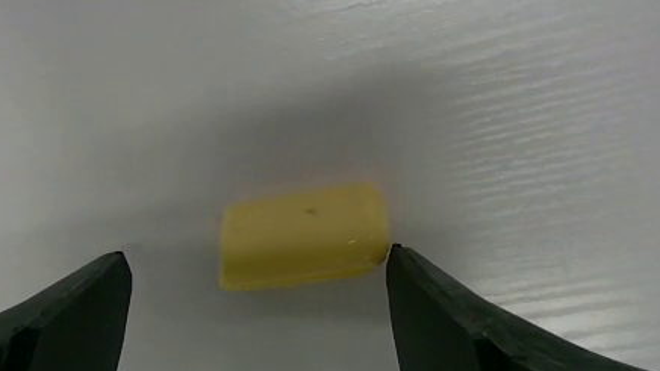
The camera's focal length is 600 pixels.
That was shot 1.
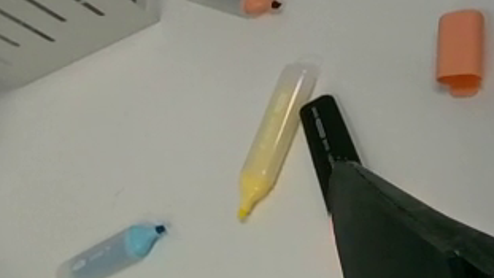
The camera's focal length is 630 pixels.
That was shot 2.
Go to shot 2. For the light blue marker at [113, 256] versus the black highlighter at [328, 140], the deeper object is the light blue marker.
